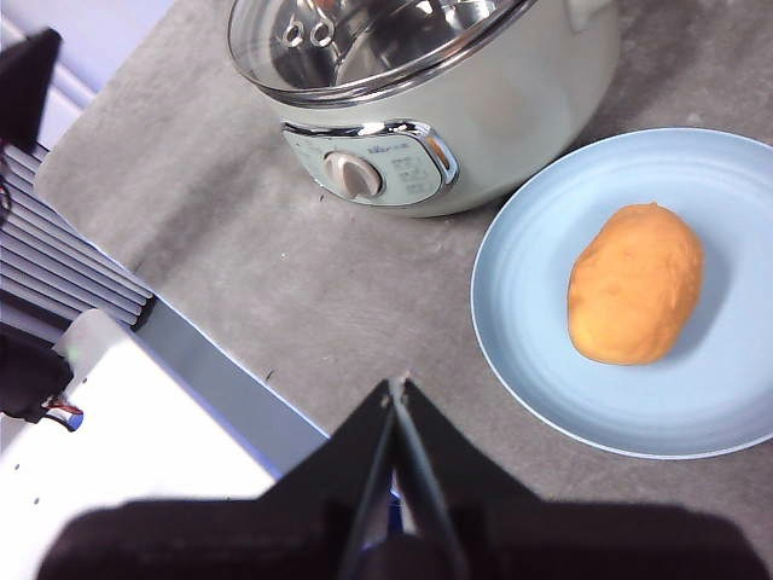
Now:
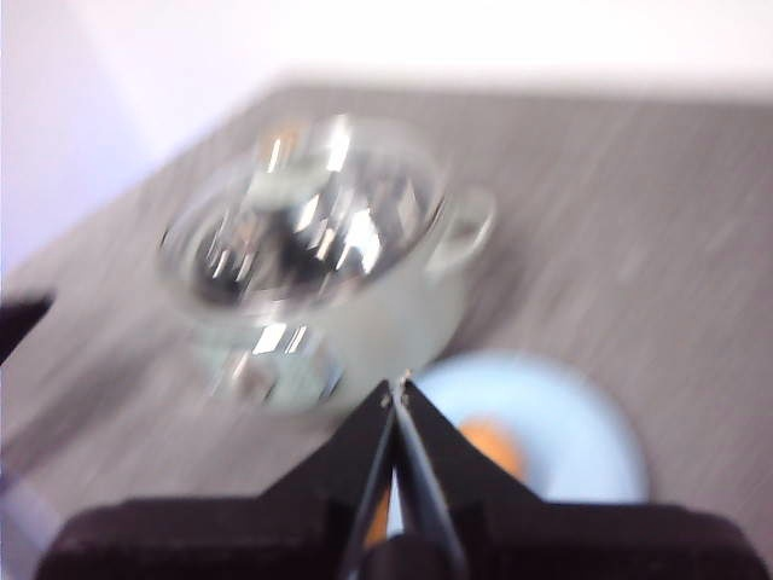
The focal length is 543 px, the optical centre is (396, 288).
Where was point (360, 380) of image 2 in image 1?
[483, 171]
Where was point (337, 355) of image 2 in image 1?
[451, 145]
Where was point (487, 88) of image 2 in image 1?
out of view
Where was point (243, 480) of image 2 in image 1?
[363, 289]
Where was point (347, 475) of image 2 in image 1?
on the gripper
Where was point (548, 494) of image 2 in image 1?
[727, 299]
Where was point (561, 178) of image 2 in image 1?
out of view
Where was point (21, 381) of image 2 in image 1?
[140, 199]
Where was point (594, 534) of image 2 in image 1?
on the gripper
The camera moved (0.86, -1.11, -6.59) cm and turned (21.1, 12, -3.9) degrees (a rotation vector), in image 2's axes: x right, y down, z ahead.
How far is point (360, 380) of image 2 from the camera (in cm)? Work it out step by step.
Same point in image 1: (483, 171)
Lens distortion: small
With the camera's turn undone = (483, 171) rotated by (-21.1, -12, 3.9) degrees = (368, 376)
Disparity in x = 368 − 360 = 8 px, too small to triangulate
Depth by eye ≈ 41.8 cm
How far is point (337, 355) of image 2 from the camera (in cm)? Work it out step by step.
Same point in image 1: (451, 145)
Lens distortion: small
With the camera's turn undone = (451, 145) rotated by (-21.1, -12, 3.9) degrees = (338, 349)
Disparity in y = 349 − 355 = -6 px, too small to triangulate
Depth by eye ≈ 39.8 cm
